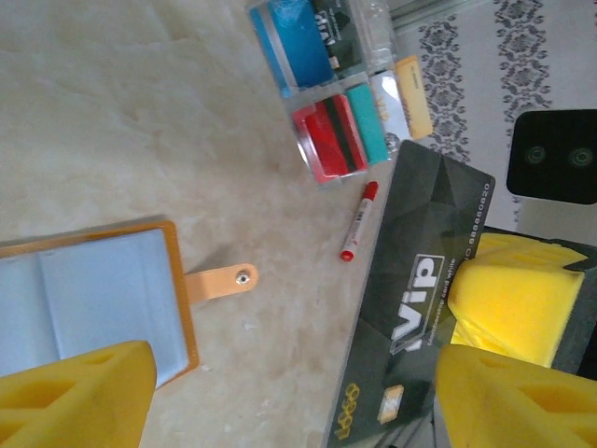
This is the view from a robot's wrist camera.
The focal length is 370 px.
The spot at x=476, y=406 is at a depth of 75 mm.
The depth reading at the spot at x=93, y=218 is 212 mm.
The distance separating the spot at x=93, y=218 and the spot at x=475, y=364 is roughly 208 mm.
